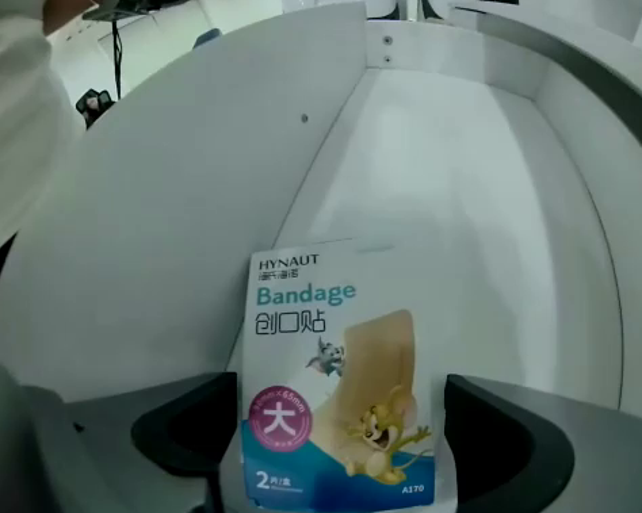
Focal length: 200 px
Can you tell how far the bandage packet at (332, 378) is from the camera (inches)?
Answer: 3.2 inches
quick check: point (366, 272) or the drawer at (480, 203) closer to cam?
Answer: Point (366, 272)
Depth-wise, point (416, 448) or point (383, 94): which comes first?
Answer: Point (416, 448)
